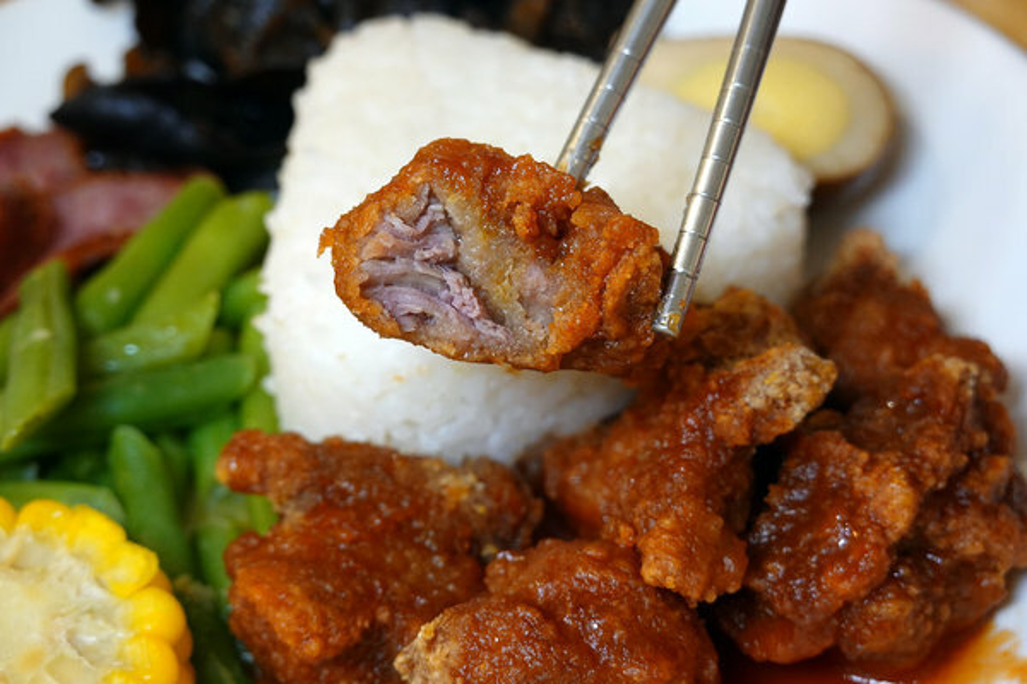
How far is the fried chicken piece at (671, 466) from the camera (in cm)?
36.0
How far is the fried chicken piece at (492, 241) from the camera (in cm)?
34.8
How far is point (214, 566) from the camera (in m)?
0.351
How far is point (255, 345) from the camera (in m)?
0.388
